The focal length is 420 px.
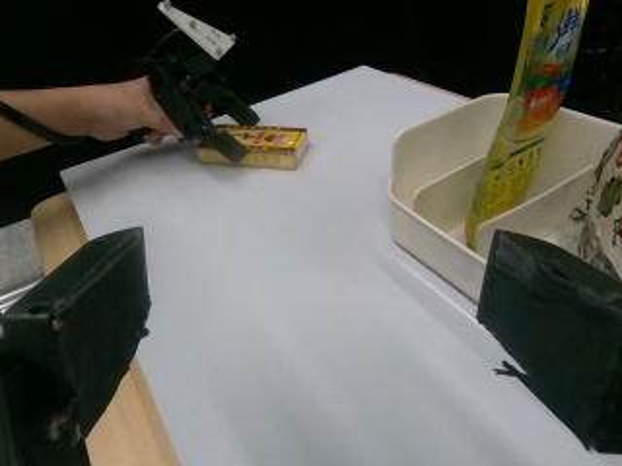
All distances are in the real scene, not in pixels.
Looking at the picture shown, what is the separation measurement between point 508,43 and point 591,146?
1352 millimetres

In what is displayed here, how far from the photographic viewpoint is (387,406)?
0.857 ft

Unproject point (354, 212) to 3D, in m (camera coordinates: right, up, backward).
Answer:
(0.041, 0.020, -0.411)

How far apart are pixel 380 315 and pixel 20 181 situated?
1.314m

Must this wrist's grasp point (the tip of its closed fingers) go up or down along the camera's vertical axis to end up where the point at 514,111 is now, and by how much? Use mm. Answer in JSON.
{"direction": "up", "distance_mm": 77}

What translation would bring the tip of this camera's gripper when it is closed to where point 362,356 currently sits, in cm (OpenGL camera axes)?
(3.6, -7.7, -17.6)

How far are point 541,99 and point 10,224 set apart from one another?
151.1 centimetres

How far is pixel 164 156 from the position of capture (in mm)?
522

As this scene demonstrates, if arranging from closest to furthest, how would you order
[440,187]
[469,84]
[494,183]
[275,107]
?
1. [494,183]
2. [440,187]
3. [275,107]
4. [469,84]

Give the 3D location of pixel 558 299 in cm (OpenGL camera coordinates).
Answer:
(4.2, -1.2, -7.7)

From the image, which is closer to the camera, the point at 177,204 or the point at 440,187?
the point at 440,187

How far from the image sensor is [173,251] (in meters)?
0.383

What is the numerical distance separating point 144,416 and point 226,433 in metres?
0.061

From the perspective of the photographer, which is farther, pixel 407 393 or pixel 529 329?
pixel 407 393

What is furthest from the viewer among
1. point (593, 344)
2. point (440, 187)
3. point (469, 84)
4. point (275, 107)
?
point (469, 84)

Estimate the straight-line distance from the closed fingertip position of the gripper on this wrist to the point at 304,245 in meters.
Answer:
0.266

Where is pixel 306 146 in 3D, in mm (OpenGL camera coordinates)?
(-7, 103, -503)

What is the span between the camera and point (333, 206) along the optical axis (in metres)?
0.420

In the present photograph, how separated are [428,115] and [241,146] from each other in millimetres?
249

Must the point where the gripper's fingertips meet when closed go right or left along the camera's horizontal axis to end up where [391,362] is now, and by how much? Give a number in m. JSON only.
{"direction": "right", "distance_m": 0.054}

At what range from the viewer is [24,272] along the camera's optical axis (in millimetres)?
1318

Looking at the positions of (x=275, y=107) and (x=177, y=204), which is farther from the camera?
(x=275, y=107)

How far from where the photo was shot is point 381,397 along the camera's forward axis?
10.49 inches

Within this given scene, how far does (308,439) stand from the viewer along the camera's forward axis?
0.813ft

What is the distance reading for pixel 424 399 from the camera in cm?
26.4

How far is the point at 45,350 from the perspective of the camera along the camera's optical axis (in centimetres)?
5.8

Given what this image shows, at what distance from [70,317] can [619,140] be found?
0.339 metres
